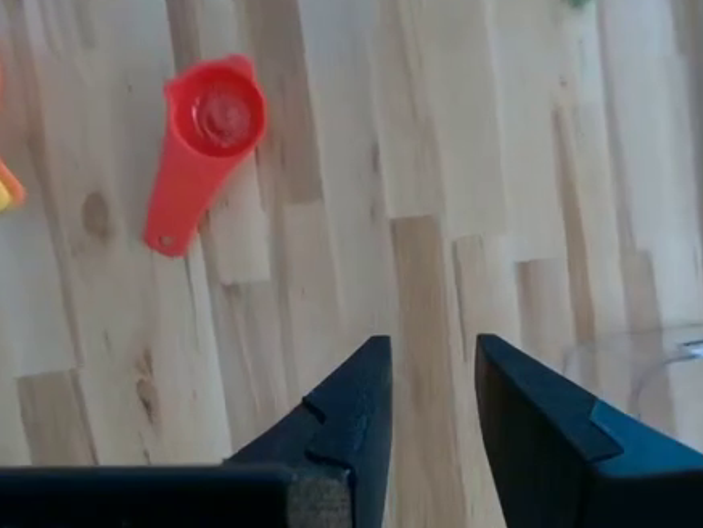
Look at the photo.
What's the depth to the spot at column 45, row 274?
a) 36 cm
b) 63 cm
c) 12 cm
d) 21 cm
a) 36 cm
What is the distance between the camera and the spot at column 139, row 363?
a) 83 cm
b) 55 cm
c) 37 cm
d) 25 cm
c) 37 cm
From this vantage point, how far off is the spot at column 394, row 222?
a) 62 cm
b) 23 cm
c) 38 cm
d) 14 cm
c) 38 cm
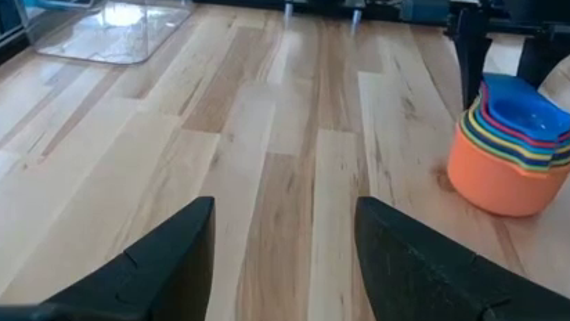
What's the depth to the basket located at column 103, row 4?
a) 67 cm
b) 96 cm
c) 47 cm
c) 47 cm
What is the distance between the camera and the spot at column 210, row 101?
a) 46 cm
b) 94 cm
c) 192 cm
a) 46 cm
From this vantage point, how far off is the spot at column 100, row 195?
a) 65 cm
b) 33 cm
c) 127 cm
b) 33 cm
